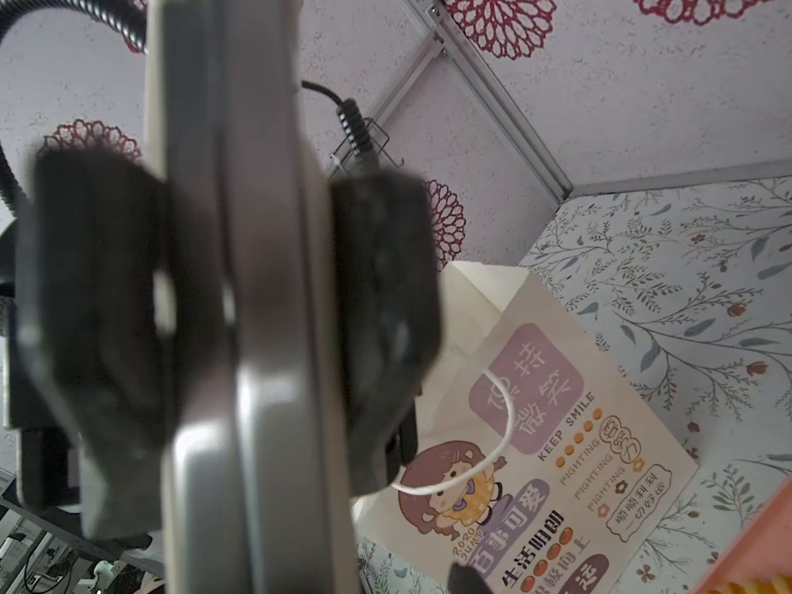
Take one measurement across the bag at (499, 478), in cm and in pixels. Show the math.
Actual span ≈ 20.9 cm
Endpoints: (436, 579), (590, 338)
Apparent span = √((590 − 436)² + (579 − 338)²) = 286 px
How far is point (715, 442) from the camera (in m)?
0.39
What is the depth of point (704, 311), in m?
0.47
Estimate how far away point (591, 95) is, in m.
0.65
